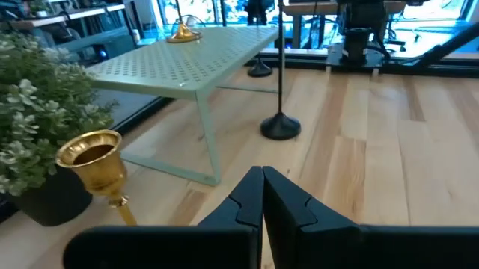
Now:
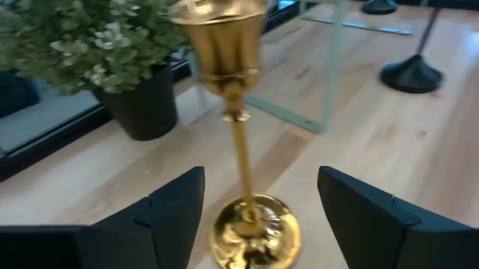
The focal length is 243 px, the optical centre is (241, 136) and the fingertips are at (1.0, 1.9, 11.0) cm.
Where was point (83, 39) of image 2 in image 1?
out of view
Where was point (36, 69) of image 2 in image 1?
out of view
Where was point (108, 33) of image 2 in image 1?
[11, 150]
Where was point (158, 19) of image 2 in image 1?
[58, 128]
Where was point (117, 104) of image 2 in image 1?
[26, 201]
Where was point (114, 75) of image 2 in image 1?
[19, 180]
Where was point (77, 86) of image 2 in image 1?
out of view
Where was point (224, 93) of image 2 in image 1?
[106, 191]
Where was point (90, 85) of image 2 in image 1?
out of view
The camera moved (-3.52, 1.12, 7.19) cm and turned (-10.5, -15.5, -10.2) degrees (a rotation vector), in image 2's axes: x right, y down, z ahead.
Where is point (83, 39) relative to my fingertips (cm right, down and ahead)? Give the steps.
Match in image 1: out of view, so can't triangulate
Depth ≈ 15.9 cm
Right of the camera ≈ -10.5 cm
Down from the camera ≈ -6.5 cm
Offset = (right, down, depth) − fingertips = (-10.5, -6.5, 15.9) − (1.0, 1.9, 11.0) = (-11.5, -8.4, 4.9) cm
Would closing now pinch that exact spot? no
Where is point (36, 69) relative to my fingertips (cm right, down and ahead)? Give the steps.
Match in image 1: out of view, so can't triangulate
Depth ≈ 16.7 cm
Right of the camera ≈ -14.3 cm
Down from the camera ≈ -4.7 cm
Offset = (right, down, depth) − fingertips = (-14.3, -4.7, 16.7) − (1.0, 1.9, 11.0) = (-15.3, -6.6, 5.7) cm
Would closing now pinch that exact spot? no
